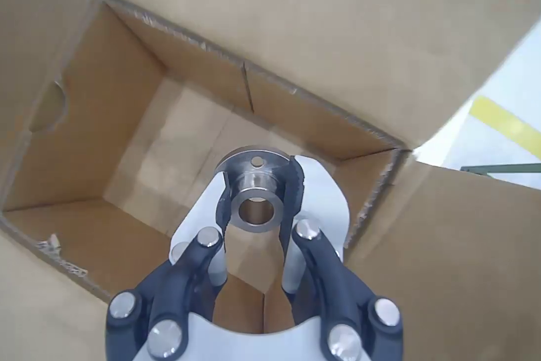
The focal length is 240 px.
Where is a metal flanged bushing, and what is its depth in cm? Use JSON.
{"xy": [252, 169], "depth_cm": 13.7}
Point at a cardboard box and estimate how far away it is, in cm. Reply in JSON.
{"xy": [97, 112], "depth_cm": 27.8}
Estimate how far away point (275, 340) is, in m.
0.058
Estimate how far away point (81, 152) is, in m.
0.284
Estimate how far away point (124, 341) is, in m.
0.061
